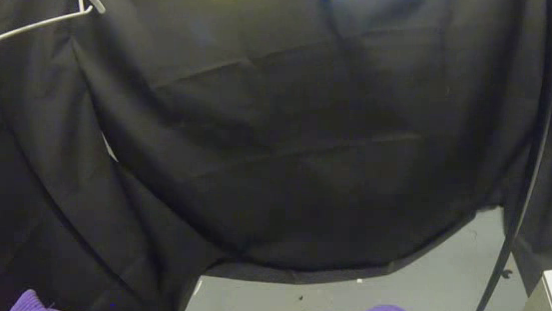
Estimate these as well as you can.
The distance from the camera to the spot at pixel x=187, y=277 is 1.210m.
From the spot at pixel x=310, y=173 to the spot at pixel x=367, y=182 it is 0.189m.
As far as I can tell, the spot at pixel x=310, y=173 is 1.034m from the camera.
The spot at pixel x=367, y=182 is at a depth of 1.003m.
The distance separating the spot at pixel x=377, y=132 and the spot at pixel x=504, y=218 is roughly 0.707m.
